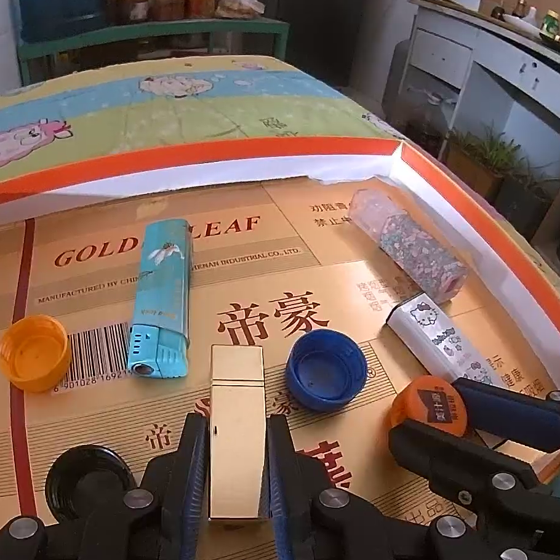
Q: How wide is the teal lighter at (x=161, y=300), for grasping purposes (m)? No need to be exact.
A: 0.02 metres.
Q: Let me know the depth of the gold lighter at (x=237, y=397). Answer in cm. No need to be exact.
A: 12 centimetres.
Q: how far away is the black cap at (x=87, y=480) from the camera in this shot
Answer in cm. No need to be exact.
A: 11 centimetres.
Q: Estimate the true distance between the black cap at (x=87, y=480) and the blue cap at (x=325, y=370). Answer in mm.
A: 95 millimetres.
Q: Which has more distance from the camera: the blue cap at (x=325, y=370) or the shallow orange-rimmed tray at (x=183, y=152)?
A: The shallow orange-rimmed tray.
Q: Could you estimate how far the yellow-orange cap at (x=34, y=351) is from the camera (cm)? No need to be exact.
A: 13 centimetres.
